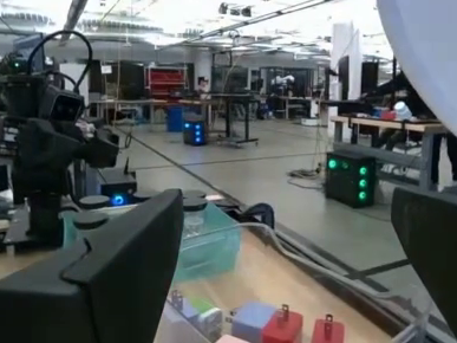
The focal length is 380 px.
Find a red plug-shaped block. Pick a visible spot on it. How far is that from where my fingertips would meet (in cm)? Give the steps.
Where the fingertips would meet: at (294, 204), depth: about 10.9 cm
Red plug-shaped block: at (327, 337), depth: about 34.3 cm
Forward = object depth - fingertip depth = 34.3 - 10.9 = 23.4 cm
Right of the fingertips: about 5.3 cm
Down from the fingertips: about 16.0 cm
Straight-line distance = sqrt(forward^2 + right^2 + down^2) = sqrt(23.4^2 + 5.3^2 + 16.0^2) = 28.8 cm
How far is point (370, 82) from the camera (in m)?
4.458
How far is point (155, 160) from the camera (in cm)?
555.1
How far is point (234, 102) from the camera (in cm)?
646.5
